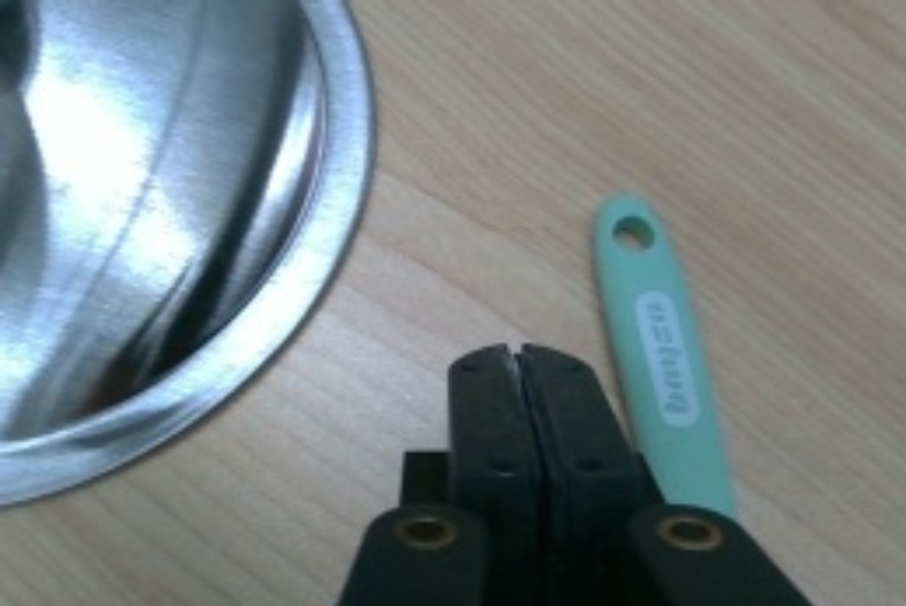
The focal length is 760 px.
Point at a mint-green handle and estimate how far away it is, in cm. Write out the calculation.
Pixel: (645, 288)
Opposite edges: (622, 369), (700, 350)
Size in the image = √((700 - 622)² + (369 - 350)²) = 80 px
Real size ≈ 1.4 cm
Distance = focal length × real size / size in the image = 760 × 1.4 / 80 = 13.3 cm
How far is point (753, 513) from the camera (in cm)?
12.8
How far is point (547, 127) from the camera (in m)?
0.150
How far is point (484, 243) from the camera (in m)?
0.142
